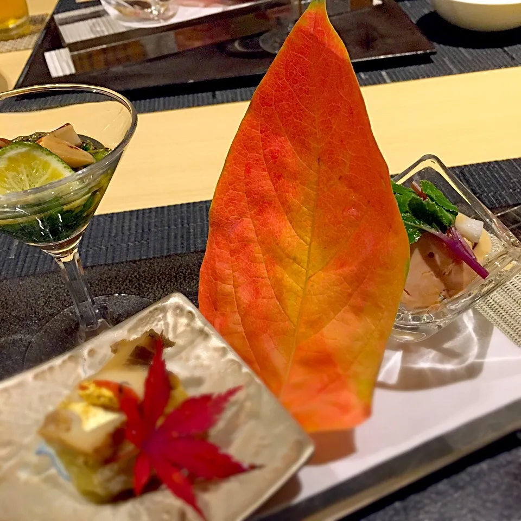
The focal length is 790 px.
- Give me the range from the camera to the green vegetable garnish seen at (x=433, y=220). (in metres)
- 0.287 metres
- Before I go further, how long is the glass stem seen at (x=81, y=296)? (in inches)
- 1.4 inches
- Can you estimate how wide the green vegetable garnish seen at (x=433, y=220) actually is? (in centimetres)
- 2.1 centimetres
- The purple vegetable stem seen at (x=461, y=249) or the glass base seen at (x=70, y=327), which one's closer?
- the purple vegetable stem
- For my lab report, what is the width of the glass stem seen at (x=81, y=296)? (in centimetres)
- 0.7 centimetres
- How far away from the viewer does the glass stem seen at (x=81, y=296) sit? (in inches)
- 12.6 inches
